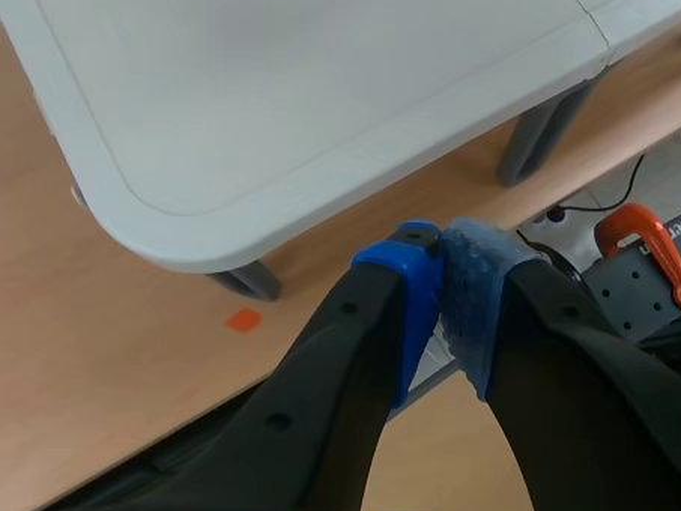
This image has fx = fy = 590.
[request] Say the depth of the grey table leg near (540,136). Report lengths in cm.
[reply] 41
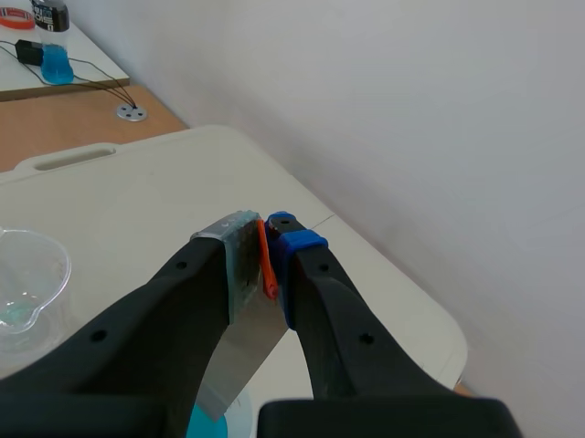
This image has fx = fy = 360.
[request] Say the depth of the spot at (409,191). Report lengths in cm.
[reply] 65
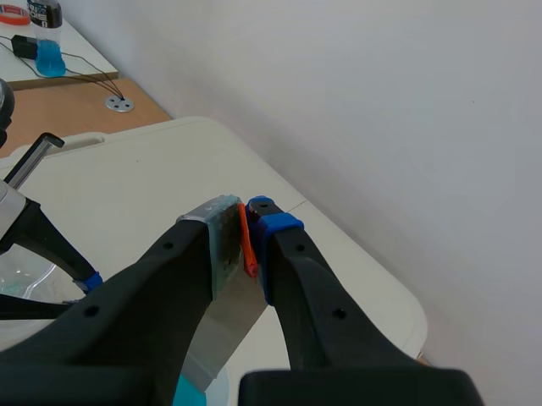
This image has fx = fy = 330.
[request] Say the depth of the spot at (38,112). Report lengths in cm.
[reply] 81
